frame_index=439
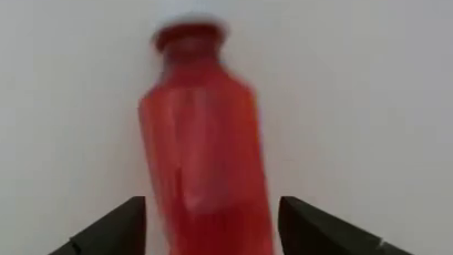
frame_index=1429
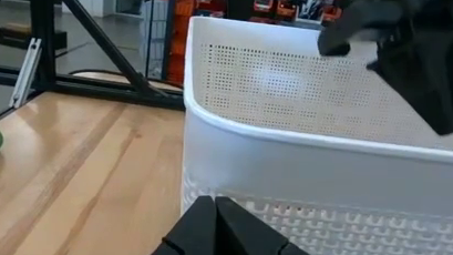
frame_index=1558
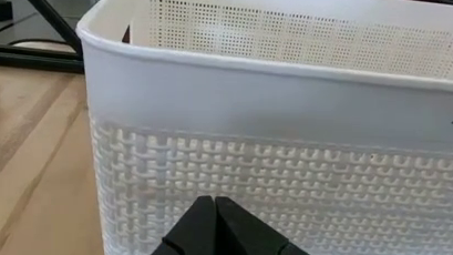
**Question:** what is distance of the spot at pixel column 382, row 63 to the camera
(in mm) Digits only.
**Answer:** 393

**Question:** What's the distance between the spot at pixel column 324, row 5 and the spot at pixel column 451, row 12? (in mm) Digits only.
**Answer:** 123

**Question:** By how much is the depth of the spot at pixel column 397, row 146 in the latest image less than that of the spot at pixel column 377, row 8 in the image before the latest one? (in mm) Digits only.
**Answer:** 176

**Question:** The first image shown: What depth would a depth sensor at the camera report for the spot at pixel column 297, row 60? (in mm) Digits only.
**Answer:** 164

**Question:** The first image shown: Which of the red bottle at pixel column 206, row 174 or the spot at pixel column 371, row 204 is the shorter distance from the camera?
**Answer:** red bottle at pixel column 206, row 174

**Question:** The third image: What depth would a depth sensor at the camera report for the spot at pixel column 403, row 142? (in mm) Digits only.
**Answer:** 108

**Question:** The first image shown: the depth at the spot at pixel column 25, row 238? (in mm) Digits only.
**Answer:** 131

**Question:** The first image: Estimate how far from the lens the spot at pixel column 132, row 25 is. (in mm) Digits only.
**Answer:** 153

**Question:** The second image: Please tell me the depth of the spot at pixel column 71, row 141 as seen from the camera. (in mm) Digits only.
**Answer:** 518

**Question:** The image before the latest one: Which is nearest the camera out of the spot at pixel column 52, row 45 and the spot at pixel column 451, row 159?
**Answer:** spot at pixel column 451, row 159

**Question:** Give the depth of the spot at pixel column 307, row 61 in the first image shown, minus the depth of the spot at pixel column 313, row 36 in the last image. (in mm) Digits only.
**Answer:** -207

